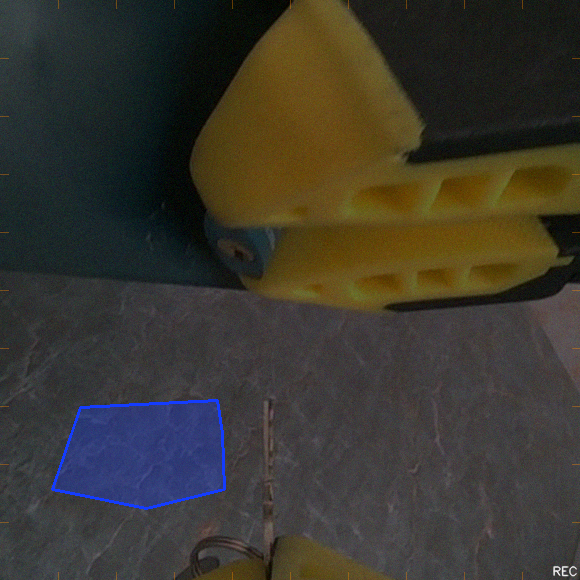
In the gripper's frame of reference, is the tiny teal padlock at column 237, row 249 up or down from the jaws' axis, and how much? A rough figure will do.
4 cm up
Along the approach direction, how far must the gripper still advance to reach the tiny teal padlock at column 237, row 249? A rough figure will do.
5 cm
